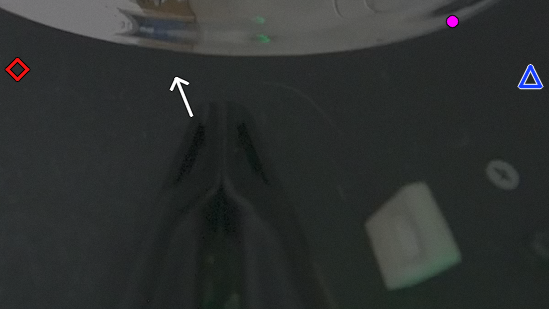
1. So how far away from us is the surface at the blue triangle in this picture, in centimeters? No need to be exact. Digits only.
16
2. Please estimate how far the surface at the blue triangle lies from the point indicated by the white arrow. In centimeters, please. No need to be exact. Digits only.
12
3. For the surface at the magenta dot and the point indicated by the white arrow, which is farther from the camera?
surface at the magenta dot
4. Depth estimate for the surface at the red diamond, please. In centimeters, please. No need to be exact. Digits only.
12
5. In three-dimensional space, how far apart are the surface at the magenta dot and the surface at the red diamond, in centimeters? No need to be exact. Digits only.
14
